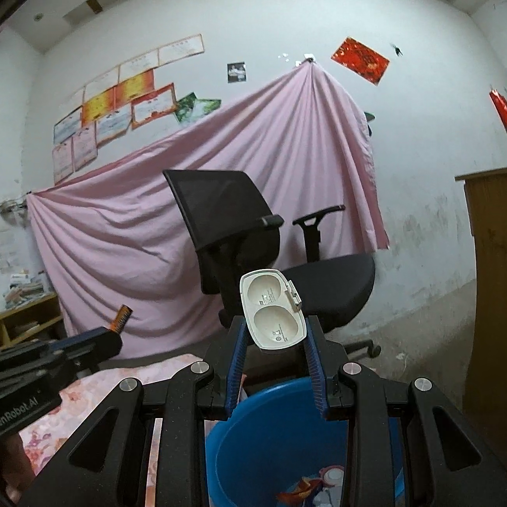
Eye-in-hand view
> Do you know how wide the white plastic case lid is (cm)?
approx. 3.0 cm
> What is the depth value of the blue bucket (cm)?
approx. 30.1 cm
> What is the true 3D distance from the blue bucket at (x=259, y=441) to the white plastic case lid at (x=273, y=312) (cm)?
approx. 31.5 cm
